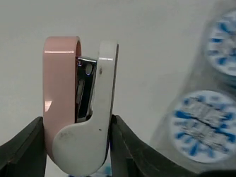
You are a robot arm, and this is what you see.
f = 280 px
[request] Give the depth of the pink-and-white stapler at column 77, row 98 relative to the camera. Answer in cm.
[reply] Approximately 13 cm.
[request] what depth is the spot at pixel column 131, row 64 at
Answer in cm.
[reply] Roughly 35 cm.
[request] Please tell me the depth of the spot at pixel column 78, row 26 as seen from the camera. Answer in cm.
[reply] Close to 39 cm.
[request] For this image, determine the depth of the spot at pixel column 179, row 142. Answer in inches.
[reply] Roughly 9 in.
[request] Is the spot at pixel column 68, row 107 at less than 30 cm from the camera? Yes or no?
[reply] Yes
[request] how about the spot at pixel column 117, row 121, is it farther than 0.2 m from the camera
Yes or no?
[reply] No
